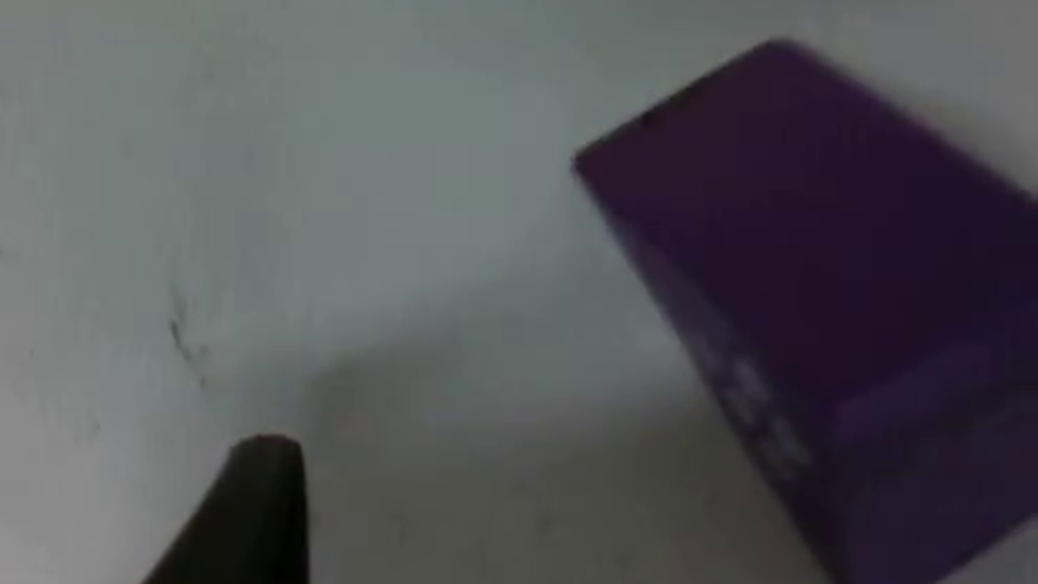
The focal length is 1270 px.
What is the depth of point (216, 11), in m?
0.134
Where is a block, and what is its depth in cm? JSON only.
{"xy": [829, 294], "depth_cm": 11.6}
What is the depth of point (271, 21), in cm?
13.4
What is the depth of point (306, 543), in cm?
10.4
